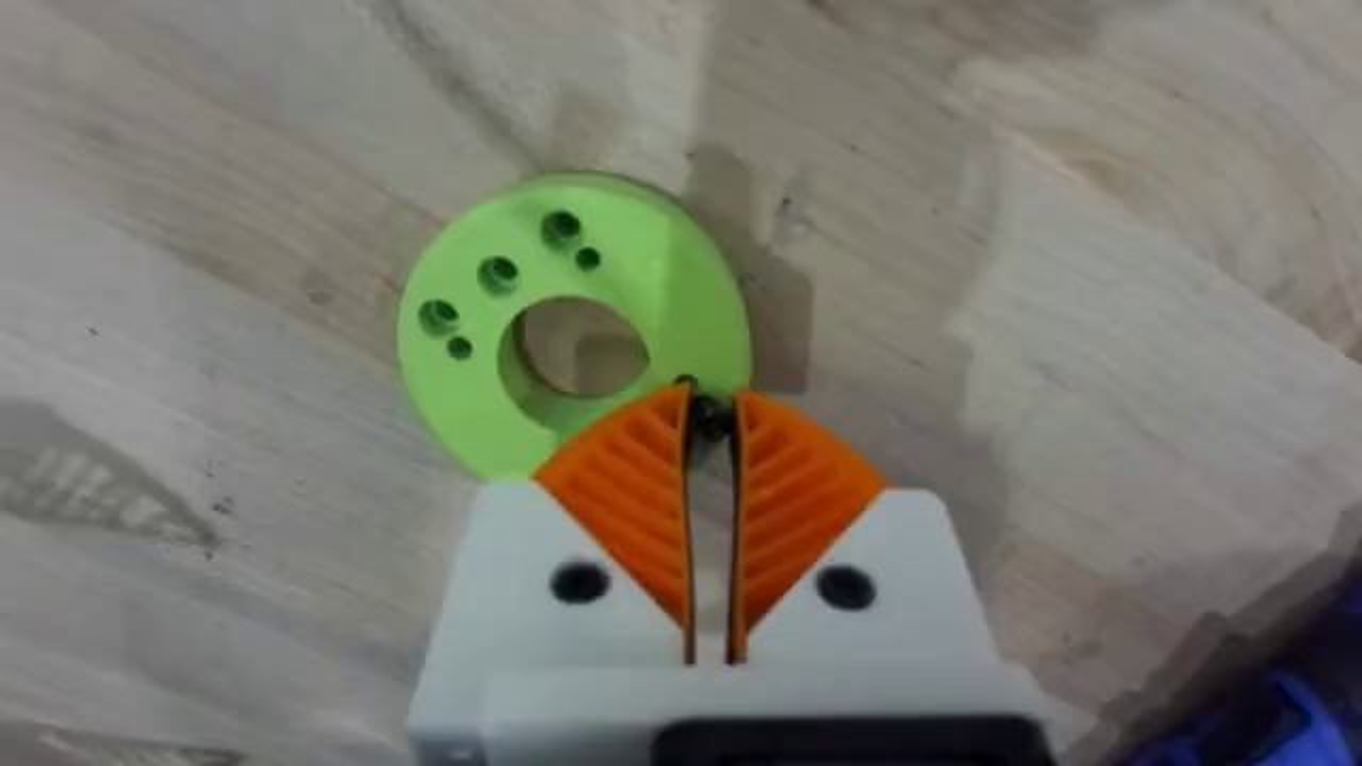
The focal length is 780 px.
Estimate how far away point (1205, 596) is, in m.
0.25
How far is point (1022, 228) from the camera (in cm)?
20.5
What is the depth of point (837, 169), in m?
0.20
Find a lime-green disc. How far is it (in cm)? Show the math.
Location: (579, 235)
Edge pixels: (405, 376), (718, 253)
Span in pixels = sqrt((718 - 405)^2 + (376 - 253)^2) = 336 px
True span ≈ 9.0 cm
Distance from the camera = focal length * true span / span in pixels = 780 * 9.0 / 336 = 20.9 cm
